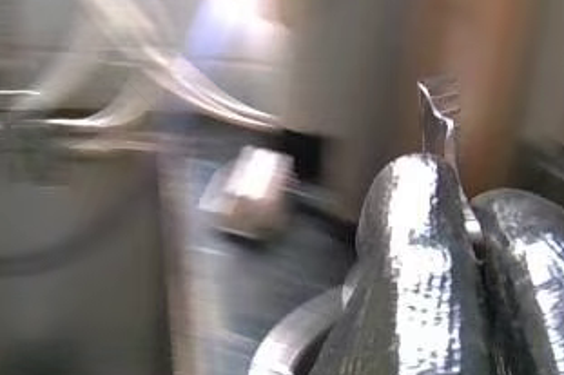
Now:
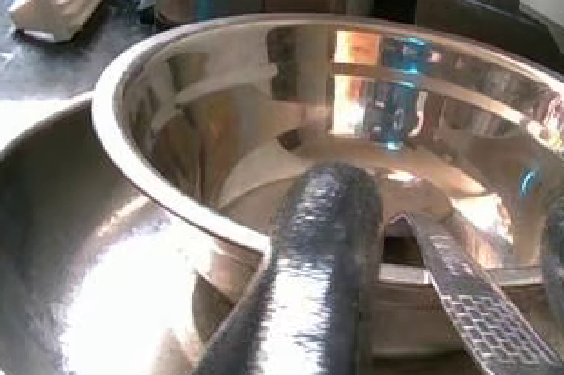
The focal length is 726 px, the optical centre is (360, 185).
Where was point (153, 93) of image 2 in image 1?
hidden
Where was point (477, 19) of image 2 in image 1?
out of view
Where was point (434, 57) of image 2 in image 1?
out of view
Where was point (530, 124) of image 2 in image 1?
out of view
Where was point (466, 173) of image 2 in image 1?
out of view
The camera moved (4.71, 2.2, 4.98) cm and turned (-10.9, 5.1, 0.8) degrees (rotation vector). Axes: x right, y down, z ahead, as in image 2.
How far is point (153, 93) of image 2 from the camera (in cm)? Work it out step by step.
Same point in image 1: hidden, so can't triangulate
Estimated depth ≈ 19.3 cm
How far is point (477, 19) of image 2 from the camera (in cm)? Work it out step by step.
Same point in image 1: out of view, so can't triangulate
Estimated depth ≈ 47.1 cm
